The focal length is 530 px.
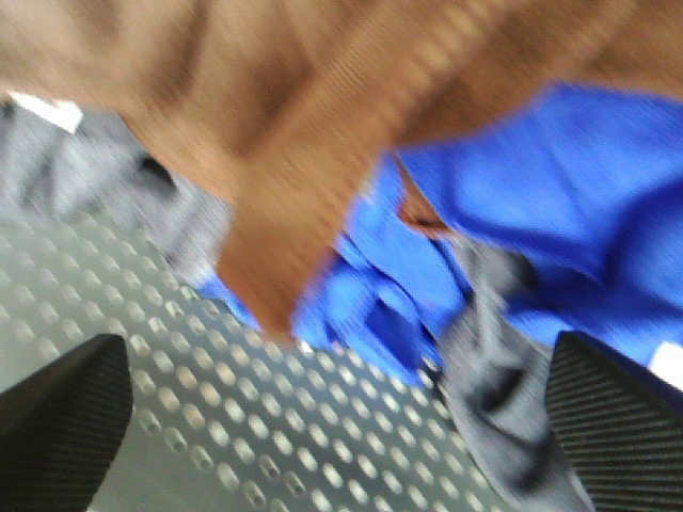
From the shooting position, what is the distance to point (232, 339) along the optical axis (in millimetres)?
226

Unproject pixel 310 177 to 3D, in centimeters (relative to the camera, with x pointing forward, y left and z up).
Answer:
(11.2, 0.6, 1.2)

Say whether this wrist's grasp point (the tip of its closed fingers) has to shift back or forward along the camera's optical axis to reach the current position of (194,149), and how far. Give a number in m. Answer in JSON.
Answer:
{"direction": "forward", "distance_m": 0.051}

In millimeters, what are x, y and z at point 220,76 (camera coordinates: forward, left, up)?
(160, 36, 47)

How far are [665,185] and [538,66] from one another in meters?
0.06

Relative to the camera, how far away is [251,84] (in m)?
0.16

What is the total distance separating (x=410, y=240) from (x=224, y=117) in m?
0.09

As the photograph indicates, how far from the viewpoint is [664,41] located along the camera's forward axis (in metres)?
0.13

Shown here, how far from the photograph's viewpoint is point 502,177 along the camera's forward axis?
0.562ft

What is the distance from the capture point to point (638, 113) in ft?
0.48

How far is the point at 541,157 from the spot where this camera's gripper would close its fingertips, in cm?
9.3

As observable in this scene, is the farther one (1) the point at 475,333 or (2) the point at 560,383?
(1) the point at 475,333

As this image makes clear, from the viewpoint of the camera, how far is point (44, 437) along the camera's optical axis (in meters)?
0.09

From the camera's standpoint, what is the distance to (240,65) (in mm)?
157

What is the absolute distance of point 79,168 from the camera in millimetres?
218

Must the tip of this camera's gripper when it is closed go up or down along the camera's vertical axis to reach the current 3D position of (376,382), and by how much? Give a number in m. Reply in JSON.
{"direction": "down", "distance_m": 0.036}

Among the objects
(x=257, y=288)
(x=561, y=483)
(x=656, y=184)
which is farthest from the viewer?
(x=561, y=483)

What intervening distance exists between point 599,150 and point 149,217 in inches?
6.66

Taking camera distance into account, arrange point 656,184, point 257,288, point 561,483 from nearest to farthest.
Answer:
point 257,288, point 656,184, point 561,483

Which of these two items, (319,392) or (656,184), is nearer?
(656,184)

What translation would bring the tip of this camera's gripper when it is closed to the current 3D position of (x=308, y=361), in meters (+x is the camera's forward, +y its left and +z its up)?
(0.113, 0.013, -0.025)

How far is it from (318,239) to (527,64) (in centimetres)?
7.3

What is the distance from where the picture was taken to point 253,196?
12.1 centimetres

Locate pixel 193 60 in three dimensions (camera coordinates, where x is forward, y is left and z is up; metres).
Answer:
(0.159, 0.044, 0.052)

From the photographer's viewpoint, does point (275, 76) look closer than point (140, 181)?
Yes

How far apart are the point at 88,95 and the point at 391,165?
0.334 feet

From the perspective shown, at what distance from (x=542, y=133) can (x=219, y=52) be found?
0.10m
